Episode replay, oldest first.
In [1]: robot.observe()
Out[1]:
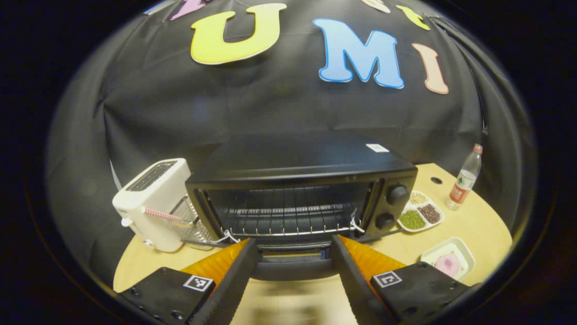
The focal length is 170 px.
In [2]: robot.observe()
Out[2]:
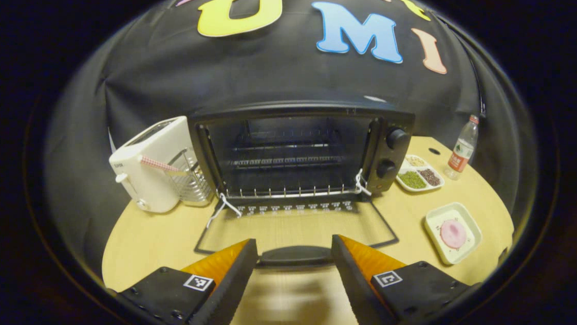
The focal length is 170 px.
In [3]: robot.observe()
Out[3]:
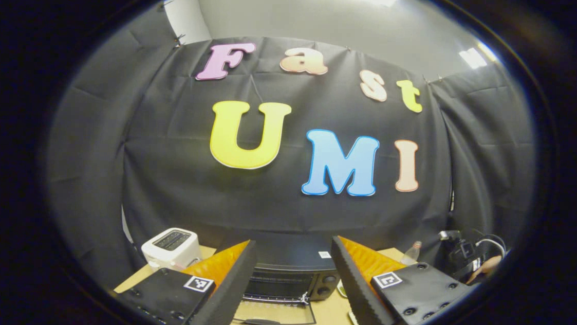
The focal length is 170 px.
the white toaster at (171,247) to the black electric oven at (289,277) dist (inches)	15
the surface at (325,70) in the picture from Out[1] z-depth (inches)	17
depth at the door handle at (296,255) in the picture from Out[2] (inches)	8
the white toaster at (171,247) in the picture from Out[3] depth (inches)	14
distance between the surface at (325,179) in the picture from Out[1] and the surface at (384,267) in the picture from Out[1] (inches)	5
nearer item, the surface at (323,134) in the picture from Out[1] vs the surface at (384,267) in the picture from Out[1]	surface at (384,267) in the picture from Out[1]
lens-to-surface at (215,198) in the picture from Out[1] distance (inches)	9
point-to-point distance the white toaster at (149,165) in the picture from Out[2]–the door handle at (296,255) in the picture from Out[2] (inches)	12
